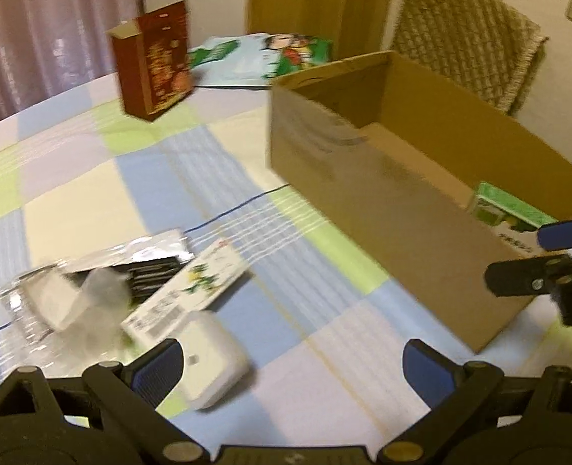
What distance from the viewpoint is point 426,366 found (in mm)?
111

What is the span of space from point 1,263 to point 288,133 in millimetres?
375

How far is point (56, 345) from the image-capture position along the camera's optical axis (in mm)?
265

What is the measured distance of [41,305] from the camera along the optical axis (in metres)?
0.261

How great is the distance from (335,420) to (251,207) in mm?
253

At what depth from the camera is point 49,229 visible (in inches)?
15.53

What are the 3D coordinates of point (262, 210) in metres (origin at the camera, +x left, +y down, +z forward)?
(0.027, -0.026, 0.434)

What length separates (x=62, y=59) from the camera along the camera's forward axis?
4.012ft

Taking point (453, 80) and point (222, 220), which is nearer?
point (222, 220)

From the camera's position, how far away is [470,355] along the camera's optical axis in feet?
1.062

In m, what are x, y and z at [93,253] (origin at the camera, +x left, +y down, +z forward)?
(0.203, 0.020, 0.362)

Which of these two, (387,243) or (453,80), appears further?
(453,80)

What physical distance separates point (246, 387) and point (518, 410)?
259 mm

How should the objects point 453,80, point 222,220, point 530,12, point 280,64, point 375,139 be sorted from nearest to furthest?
point 222,220 < point 375,139 < point 280,64 < point 530,12 < point 453,80

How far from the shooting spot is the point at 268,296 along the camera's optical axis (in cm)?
36.0

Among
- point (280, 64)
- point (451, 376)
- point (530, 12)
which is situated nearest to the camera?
point (451, 376)

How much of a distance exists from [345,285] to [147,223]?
23.1 cm

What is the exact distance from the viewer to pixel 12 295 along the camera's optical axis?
0.819ft

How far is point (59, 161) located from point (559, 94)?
1052 millimetres

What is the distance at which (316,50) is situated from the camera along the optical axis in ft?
1.908

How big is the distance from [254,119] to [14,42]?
4.083 feet

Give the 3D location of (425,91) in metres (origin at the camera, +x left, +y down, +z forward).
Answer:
(-0.189, -0.195, 0.466)

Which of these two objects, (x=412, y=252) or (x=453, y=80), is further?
(x=453, y=80)
